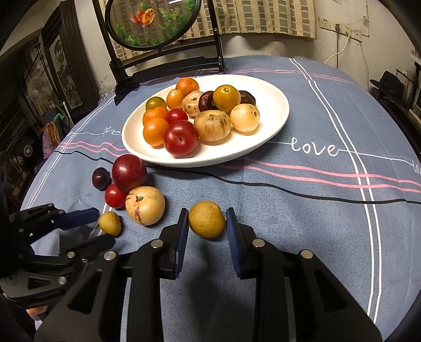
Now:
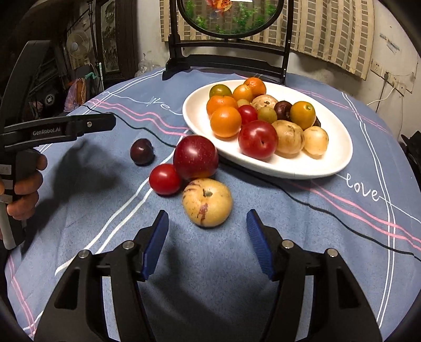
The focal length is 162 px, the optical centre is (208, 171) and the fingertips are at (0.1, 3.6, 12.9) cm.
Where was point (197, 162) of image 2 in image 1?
[124, 176]
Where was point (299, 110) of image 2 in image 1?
[218, 95]
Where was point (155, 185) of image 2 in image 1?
[110, 202]
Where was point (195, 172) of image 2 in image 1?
[128, 184]
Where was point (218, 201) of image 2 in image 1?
[147, 202]
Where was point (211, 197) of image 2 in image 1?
[142, 201]
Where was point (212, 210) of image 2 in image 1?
[143, 211]
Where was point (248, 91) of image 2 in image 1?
[178, 94]
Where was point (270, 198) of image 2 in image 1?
[200, 187]
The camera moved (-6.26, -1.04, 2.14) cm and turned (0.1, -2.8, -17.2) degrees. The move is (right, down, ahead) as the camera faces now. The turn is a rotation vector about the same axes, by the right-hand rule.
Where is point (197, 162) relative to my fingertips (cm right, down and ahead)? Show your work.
Same point in image 1: (124, 176)
Lens distortion: too large to triangulate
Depth ≈ 12.5 cm
Right of the camera = (x − centre x) × depth ÷ focal length = (197 − 208) × 12.5 ÷ 162 = -0.8 cm
Down from the camera = (y − centre y) × depth ÷ focal length = (162 − 171) × 12.5 ÷ 162 = -0.7 cm
Offset = (right, down, depth) − fingertips = (-0.8, -0.7, 12.5) − (0.1, 3.6, 12.9) = (-0.9, -4.3, -0.4) cm
Would closing now pinch that exact spot? no
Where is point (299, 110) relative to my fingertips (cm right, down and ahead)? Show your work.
Same point in image 1: (218, 95)
Lens distortion: too large to triangulate
Depth ≈ 16.8 cm
Right of the camera ≈ 11.3 cm
Down from the camera ≈ -7.6 cm
Offset = (right, down, depth) − fingertips = (11.3, -7.6, 16.8) − (0.1, 3.6, 12.9) = (11.2, -11.2, 3.9) cm
Would closing now pinch that exact spot? no
